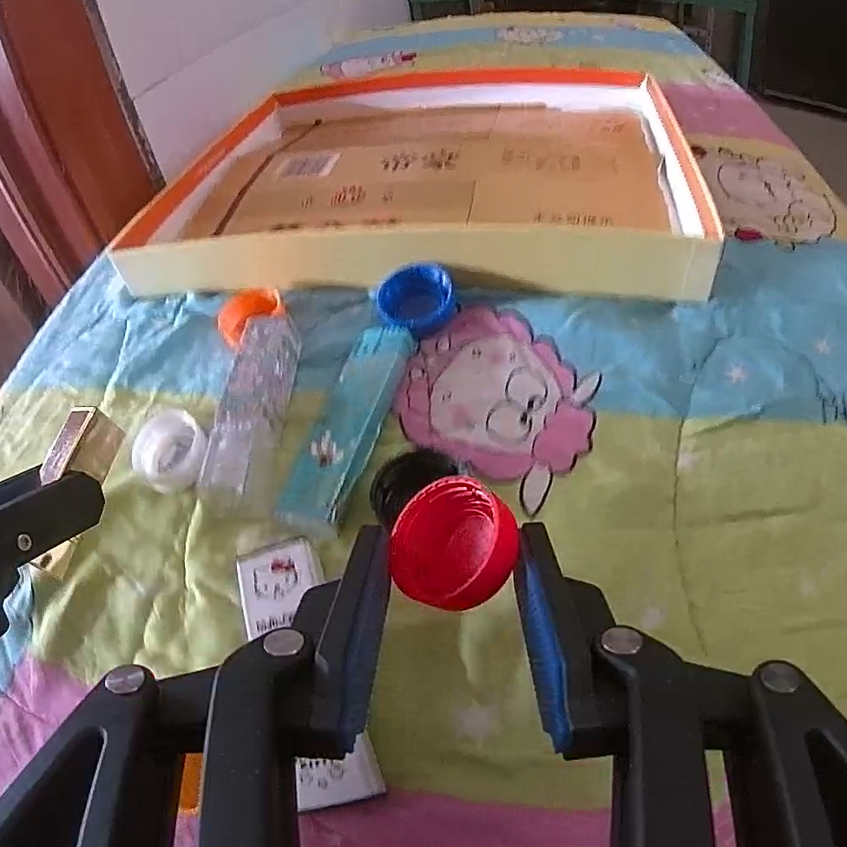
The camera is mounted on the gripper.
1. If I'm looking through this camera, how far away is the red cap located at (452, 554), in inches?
4.2in from the camera.
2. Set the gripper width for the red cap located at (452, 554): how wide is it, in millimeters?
Around 26mm across.
